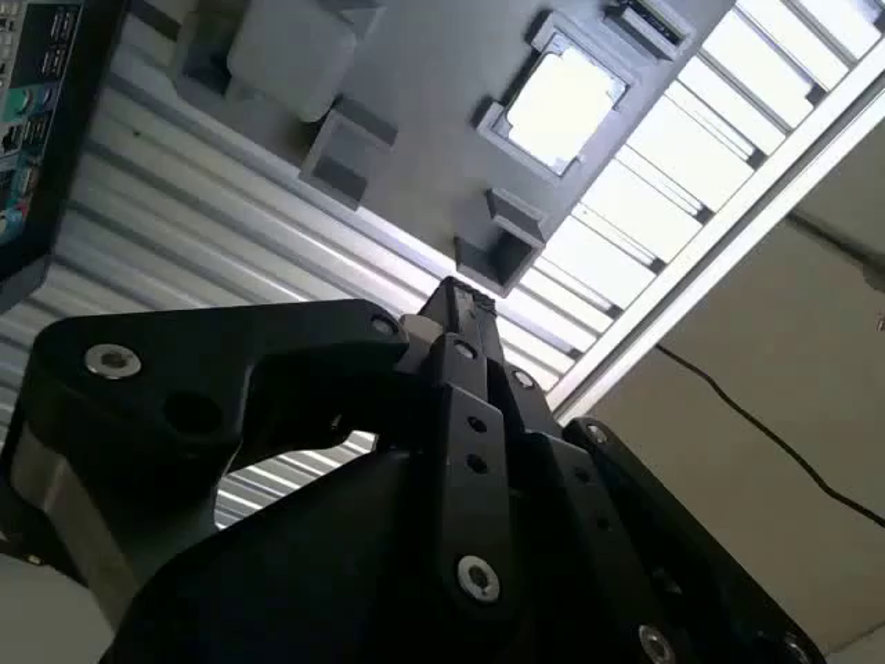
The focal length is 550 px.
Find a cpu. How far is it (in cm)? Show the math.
Location: (560, 109)
Edges: (527, 81), (594, 131)
Apparent size = √((594 - 527)² + (131 - 81)²) = 84 px
Physical size ≈ 4.2 cm
Depth = focal length × physical size / apparent size = 550 × 4.2 / 84 = 27.5 cm
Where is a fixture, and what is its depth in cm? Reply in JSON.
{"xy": [416, 83], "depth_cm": 27.9}
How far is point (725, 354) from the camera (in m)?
1.140
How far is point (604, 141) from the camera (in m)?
0.295
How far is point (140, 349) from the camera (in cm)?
7.5
